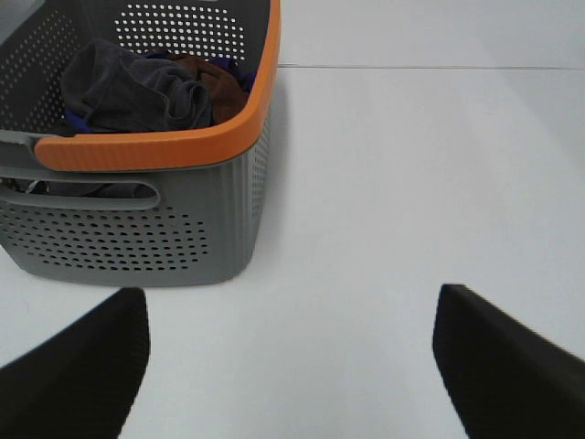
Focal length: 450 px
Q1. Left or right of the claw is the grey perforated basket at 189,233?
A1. Left

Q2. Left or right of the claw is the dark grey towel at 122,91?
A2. Left

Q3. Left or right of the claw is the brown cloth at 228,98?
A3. Left

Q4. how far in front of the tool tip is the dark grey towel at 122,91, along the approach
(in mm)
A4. Roughly 378 mm

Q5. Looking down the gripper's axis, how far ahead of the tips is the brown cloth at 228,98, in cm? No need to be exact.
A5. Roughly 41 cm

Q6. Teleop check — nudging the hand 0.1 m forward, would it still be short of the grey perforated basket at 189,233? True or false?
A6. True

